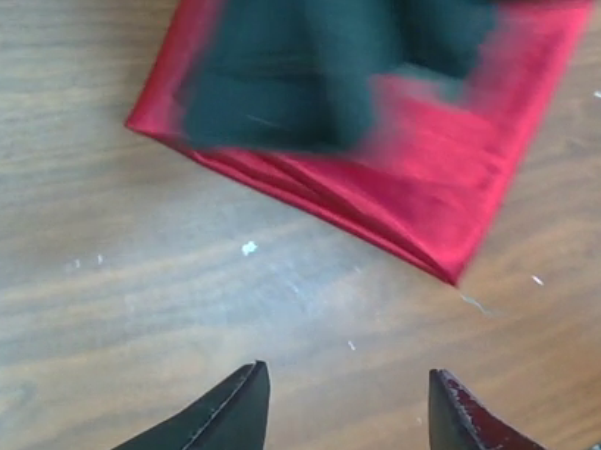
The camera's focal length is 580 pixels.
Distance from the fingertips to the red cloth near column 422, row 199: 21.0 centimeters.
